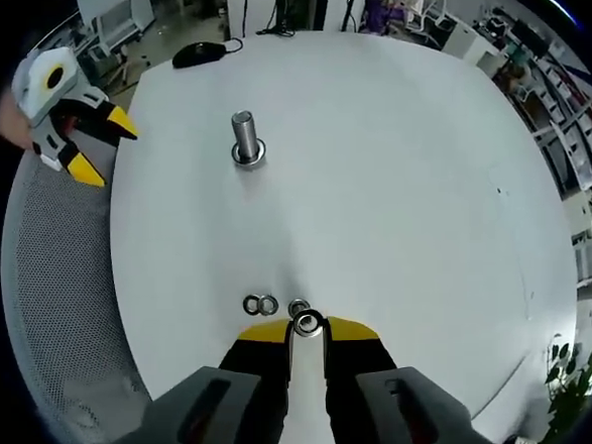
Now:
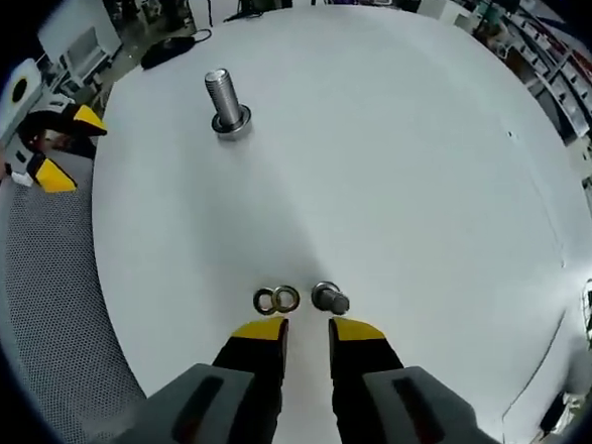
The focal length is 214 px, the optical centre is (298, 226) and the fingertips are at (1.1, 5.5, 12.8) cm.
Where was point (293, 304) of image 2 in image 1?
[273, 310]
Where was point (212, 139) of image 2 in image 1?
[229, 163]
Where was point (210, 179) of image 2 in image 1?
[223, 199]
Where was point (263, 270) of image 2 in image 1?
[254, 282]
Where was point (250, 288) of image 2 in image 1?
[241, 293]
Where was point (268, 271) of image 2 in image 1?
[258, 283]
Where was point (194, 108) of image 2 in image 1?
[216, 126]
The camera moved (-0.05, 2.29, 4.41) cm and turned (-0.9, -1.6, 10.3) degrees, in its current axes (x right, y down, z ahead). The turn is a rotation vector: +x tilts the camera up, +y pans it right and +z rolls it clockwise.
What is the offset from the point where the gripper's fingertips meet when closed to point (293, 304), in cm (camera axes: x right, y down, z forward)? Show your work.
Match in image 1: (273, 310)
Lens distortion: small
Corrected for the turn = (273, 310) rotated by (0.9, 1.6, -10.3) degrees = (294, 309)
Disparity in y = 309 - 304 = 5 px, too small to triangulate
Depth by eye ≈ 14.0 cm
Right of the camera ≈ -0.3 cm
Down from the camera ≈ 5.3 cm
From the fingertips = (right, down, depth) - fingertips = (-0.3, 5.3, 14.0) - (1.1, 5.5, 12.8) = (-1.4, -0.2, 1.2) cm
Between the fingers? maybe
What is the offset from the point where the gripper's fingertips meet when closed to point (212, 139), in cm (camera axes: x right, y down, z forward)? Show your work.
Match in image 1: (229, 163)
Lens distortion: too large to triangulate
Depth by eye ≈ 18.0 cm
Right of the camera ≈ -8.3 cm
Down from the camera ≈ -8.3 cm
From the fingertips = (right, down, depth) - fingertips = (-8.3, -8.3, 18.0) - (1.1, 5.5, 12.8) = (-9.4, -13.8, 5.2) cm
Between the fingers? no
